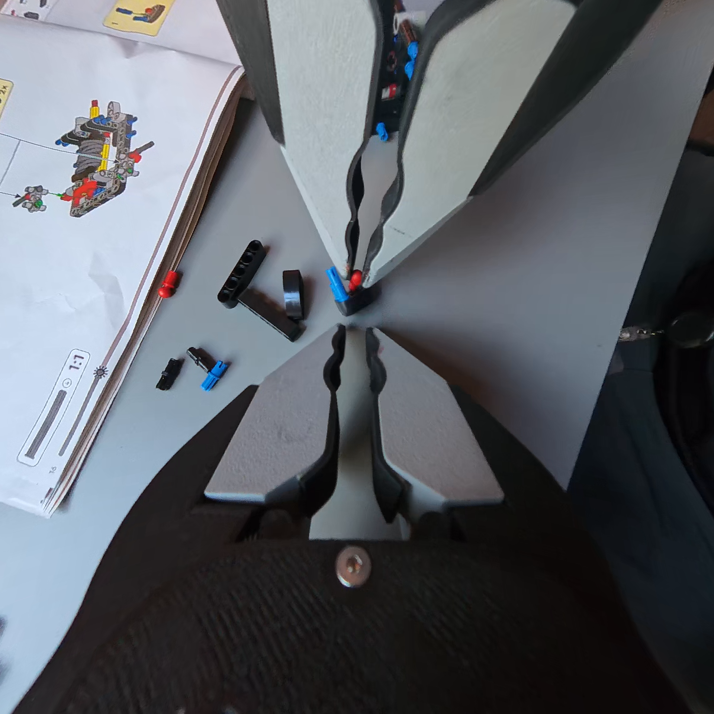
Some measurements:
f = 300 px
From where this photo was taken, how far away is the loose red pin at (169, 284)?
About 0.159 m

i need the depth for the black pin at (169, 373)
About 0.147 m

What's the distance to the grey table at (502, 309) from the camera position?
About 0.160 m

